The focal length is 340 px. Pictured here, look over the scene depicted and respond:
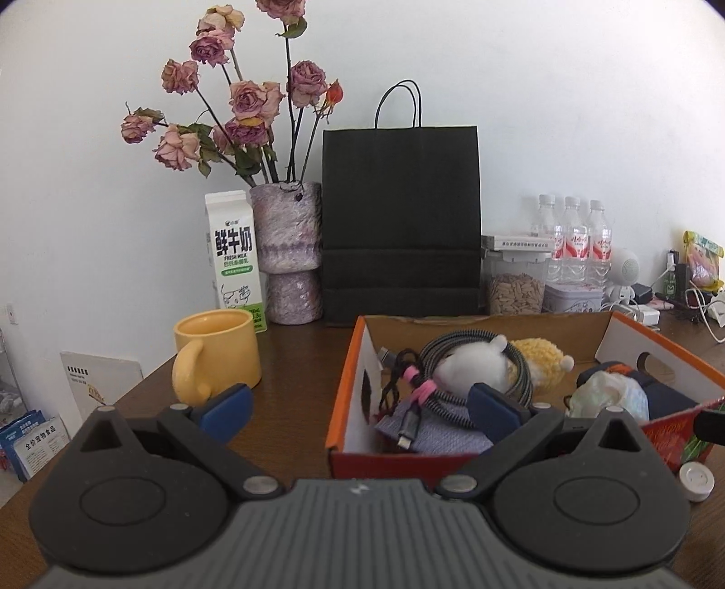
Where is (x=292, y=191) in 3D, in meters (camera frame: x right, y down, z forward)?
(-0.107, -0.175, 0.505)

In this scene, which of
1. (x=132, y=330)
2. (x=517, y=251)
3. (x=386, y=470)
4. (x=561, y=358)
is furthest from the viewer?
(x=132, y=330)

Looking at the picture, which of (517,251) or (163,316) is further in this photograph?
(163,316)

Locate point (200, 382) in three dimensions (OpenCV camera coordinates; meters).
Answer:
(-0.166, 0.083, 0.318)

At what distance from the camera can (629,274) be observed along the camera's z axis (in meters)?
0.54

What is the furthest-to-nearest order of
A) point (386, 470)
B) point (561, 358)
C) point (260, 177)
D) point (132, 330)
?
1. point (132, 330)
2. point (260, 177)
3. point (561, 358)
4. point (386, 470)

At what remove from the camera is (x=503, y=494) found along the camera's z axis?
53mm

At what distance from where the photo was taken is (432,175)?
0.50m

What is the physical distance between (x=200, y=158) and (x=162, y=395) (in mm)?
350

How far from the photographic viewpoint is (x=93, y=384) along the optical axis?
2.654 ft

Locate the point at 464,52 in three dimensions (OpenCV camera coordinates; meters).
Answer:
(0.209, -0.506, 0.522)

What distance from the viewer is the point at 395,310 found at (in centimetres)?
55.0

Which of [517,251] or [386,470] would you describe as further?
[517,251]

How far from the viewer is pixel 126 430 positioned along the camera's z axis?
6.9 cm

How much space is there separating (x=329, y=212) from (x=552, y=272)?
1.393 ft

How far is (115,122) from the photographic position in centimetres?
60.4

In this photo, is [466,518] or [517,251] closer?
[466,518]

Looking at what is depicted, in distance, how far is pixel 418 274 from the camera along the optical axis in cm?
53.4

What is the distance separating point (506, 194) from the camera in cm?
59.2

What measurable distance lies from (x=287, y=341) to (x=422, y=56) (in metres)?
0.60

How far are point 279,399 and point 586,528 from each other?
332mm

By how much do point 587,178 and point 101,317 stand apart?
1254 mm

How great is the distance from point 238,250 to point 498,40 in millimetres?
668
